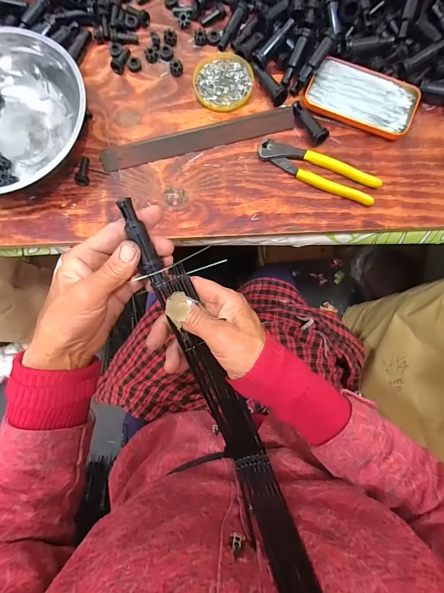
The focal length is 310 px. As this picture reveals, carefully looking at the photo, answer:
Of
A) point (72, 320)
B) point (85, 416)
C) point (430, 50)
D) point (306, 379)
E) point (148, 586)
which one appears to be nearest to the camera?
point (148, 586)

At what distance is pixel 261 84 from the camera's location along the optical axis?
44.6 cm

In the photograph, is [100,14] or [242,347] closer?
[242,347]

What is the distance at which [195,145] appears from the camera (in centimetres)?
43.1

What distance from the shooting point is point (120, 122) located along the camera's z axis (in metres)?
0.45

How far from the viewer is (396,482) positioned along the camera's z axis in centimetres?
27.7

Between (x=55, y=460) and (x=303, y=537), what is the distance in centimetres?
22.3

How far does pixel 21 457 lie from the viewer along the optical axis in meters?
0.27

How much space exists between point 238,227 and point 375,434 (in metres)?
0.28

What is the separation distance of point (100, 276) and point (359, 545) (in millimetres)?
267

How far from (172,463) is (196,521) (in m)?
0.19

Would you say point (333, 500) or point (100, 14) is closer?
point (333, 500)

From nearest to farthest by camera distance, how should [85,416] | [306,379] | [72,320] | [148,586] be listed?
1. [148,586]
2. [72,320]
3. [306,379]
4. [85,416]

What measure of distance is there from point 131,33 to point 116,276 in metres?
0.42

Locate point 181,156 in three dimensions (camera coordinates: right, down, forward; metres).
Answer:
(-0.057, -0.196, 0.434)

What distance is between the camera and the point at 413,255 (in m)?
1.08

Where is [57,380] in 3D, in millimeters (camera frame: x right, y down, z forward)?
(-143, 72, 270)

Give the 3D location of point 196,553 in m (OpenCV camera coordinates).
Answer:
(-0.016, 0.162, 0.196)

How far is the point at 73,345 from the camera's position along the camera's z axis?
0.874ft

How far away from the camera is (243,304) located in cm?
28.8

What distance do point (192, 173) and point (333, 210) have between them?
0.20 m

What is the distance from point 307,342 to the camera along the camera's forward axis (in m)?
0.55
